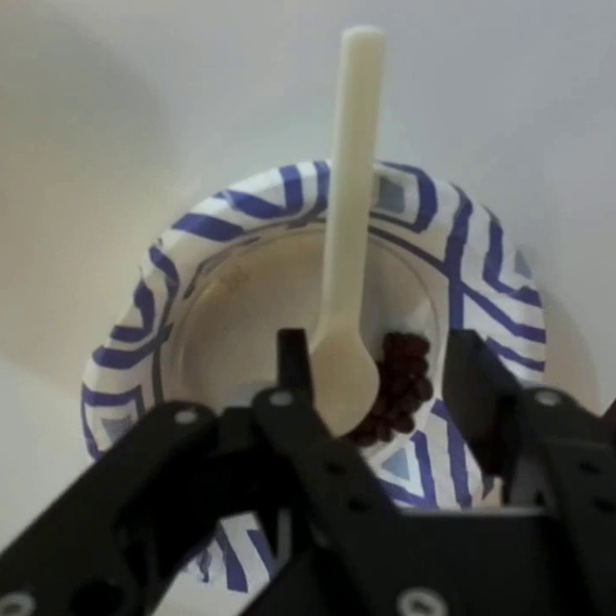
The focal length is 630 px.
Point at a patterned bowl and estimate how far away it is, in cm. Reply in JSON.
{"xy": [228, 285], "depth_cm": 21.3}
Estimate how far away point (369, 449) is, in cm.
25.0
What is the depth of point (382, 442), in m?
0.25
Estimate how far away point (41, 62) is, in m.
0.18
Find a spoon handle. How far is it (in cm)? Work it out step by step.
Location: (353, 144)
Endpoints: (330, 181), (372, 184)
Span in pixels = √((372 - 330)² + (184 - 181)²) = 42 px
True span ≈ 1.1 cm
Distance = focal length × true span / span in pixels = 630 × 1.1 / 42 = 16.5 cm
